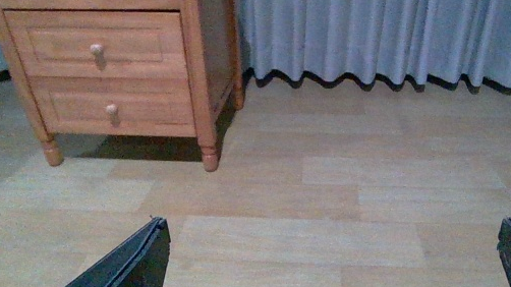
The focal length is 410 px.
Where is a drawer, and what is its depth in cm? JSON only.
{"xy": [81, 45], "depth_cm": 84.5}
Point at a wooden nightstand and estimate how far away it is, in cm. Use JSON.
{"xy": [118, 38], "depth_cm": 83.6}
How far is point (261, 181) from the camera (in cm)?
100.9
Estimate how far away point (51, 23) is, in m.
0.826
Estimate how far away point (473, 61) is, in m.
1.297
